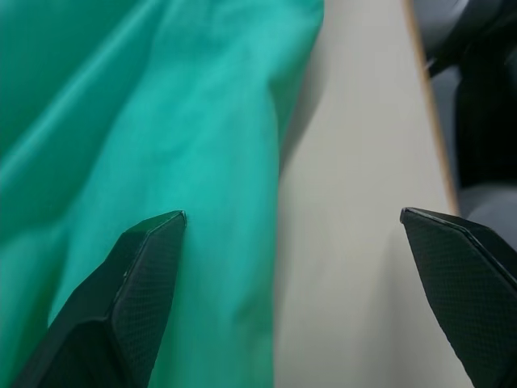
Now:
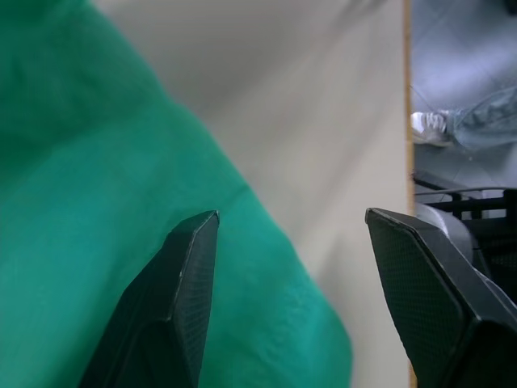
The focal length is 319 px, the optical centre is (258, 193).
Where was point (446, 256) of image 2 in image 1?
on the gripper
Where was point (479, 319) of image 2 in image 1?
on the gripper
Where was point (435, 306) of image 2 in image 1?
on the gripper
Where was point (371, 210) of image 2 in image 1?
on the gripper
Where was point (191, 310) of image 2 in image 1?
on the gripper
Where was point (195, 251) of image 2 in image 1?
on the gripper
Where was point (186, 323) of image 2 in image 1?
on the gripper
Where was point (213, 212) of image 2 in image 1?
on the gripper
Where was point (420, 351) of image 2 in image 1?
on the gripper
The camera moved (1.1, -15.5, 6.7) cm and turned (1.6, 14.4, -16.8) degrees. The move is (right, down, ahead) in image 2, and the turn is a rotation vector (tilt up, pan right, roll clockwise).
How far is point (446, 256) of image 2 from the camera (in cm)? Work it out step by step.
Match in image 1: it moves with the camera, so can't triangulate
Depth ~ 6.5 cm
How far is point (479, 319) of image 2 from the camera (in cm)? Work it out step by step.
Match in image 1: it moves with the camera, so can't triangulate
Depth ~ 5.3 cm
